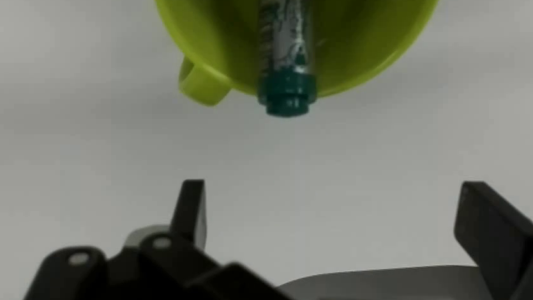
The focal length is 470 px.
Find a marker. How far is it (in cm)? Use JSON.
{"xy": [285, 25], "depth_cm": 16.1}
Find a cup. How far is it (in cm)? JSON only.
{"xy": [378, 6], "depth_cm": 17.3}
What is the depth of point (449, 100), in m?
0.289
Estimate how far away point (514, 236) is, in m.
0.127
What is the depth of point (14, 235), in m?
0.417
